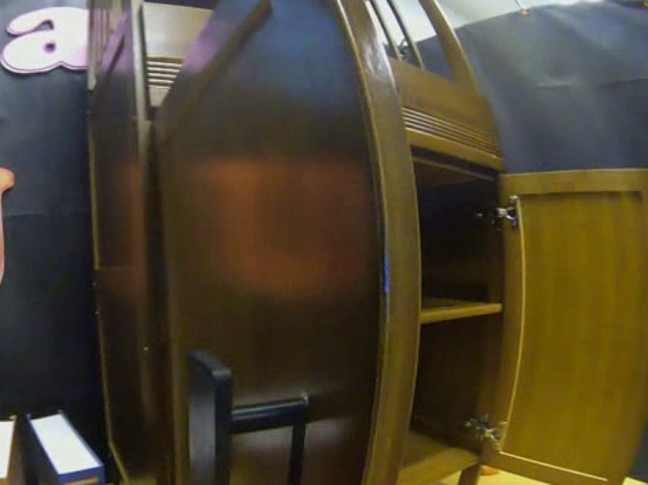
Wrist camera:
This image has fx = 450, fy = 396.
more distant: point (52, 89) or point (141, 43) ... point (52, 89)
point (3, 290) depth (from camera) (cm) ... 59
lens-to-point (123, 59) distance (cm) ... 37
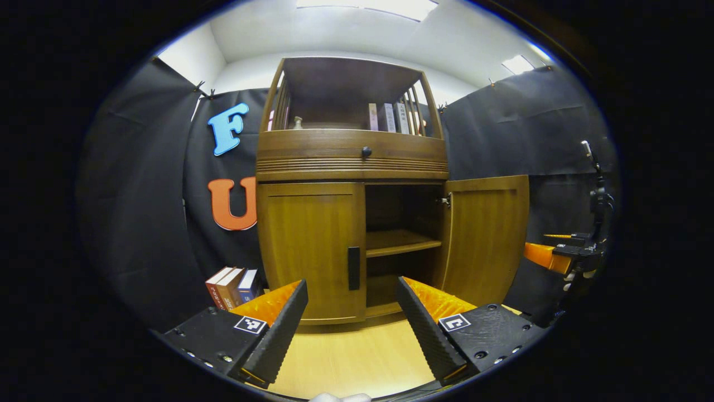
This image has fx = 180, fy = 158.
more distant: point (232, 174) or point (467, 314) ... point (232, 174)
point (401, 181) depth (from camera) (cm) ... 49
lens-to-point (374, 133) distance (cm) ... 46
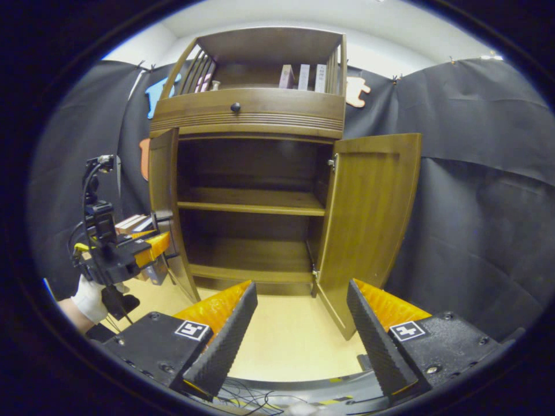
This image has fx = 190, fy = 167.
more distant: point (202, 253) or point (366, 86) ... point (366, 86)
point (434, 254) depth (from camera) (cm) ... 61
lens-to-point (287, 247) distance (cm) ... 70
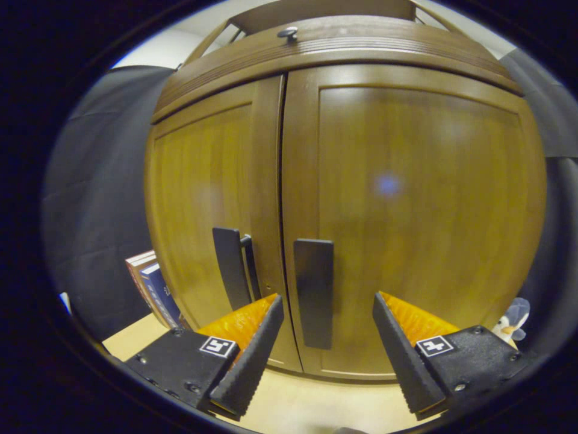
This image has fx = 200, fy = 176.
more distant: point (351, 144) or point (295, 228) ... point (295, 228)
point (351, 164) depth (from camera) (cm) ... 15
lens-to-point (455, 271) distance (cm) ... 13
